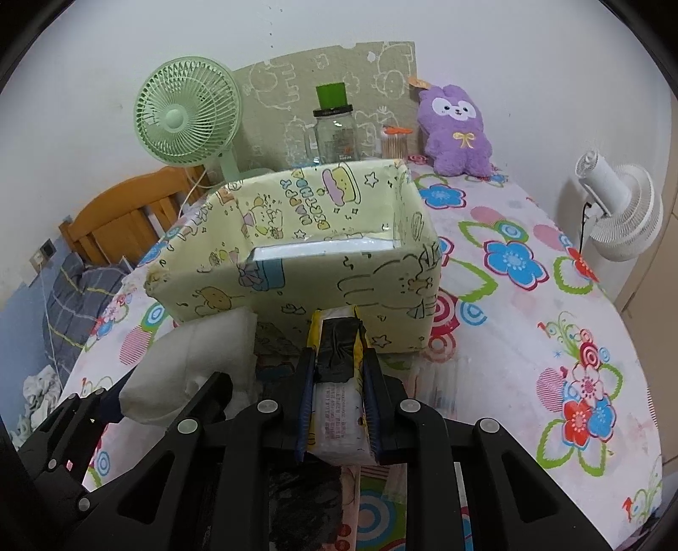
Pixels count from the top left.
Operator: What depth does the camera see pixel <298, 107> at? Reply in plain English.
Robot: The z-distance from the camera to pixel <298, 107> is 18.8 in.
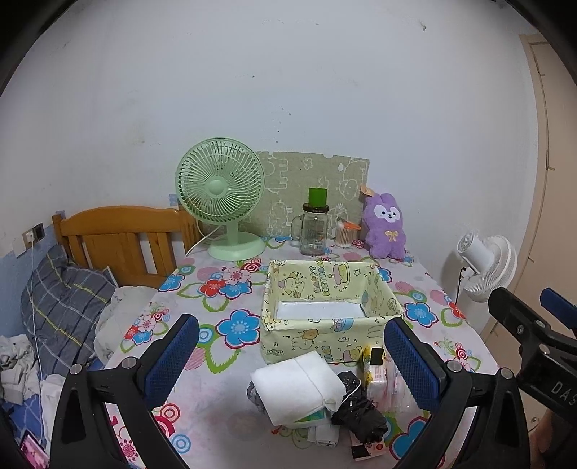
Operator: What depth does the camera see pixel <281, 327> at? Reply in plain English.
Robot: The z-distance from the camera to pixel <281, 327> is 10.0 in.
